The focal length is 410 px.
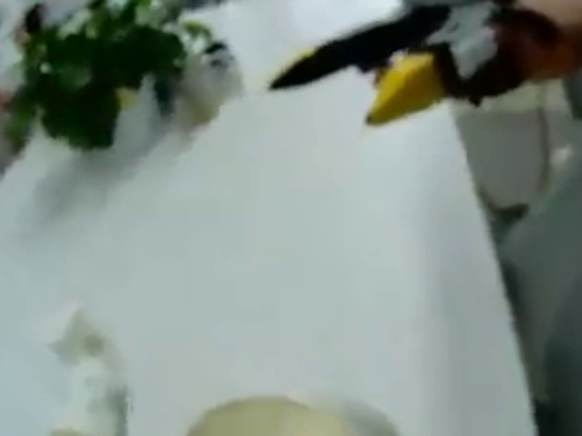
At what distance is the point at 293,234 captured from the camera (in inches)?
18.24

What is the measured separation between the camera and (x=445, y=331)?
0.326 metres

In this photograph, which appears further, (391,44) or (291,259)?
(291,259)

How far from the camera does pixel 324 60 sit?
0.302 m

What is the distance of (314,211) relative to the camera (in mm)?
481

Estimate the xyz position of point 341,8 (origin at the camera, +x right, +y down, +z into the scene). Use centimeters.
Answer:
(11.9, -66.8, 116.6)

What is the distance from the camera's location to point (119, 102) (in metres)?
0.659

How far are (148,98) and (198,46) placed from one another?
0.457ft

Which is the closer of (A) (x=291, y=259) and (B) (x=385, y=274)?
(B) (x=385, y=274)

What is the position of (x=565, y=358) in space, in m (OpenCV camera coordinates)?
(0.221, 0.109, 0.262)

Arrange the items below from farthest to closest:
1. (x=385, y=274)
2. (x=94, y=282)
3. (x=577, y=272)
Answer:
(x=94, y=282), (x=385, y=274), (x=577, y=272)

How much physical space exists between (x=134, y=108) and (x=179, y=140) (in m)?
0.111

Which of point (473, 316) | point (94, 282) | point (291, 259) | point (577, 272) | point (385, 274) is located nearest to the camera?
point (577, 272)

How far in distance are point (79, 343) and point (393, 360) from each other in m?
0.304

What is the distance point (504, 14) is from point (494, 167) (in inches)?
34.82

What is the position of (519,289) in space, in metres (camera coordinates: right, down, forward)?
(0.214, 0.063, 0.337)

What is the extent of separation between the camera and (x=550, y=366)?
278 mm

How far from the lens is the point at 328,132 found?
1.982ft

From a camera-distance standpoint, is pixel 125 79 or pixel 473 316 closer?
pixel 473 316

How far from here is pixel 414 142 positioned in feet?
1.768

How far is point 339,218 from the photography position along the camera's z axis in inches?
18.17

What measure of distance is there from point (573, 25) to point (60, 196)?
0.843m

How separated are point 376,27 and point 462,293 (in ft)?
0.813
